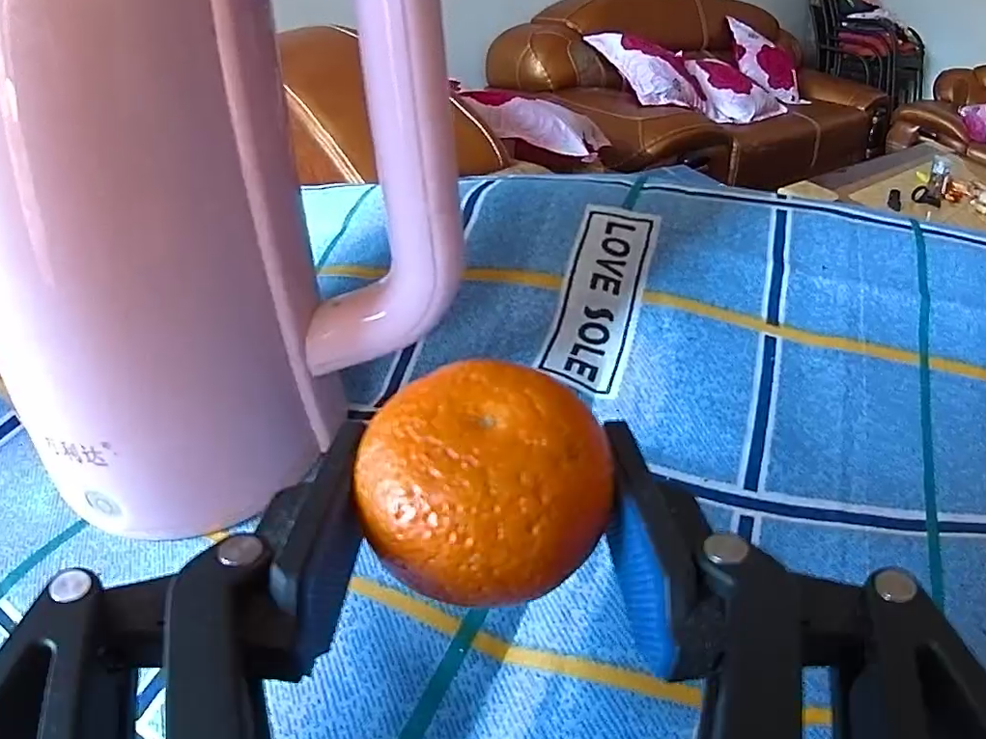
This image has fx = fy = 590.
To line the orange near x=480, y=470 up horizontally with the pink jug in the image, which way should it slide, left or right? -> left
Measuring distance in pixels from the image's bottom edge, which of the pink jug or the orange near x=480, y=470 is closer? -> the orange
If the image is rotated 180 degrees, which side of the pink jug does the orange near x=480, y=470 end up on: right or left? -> left
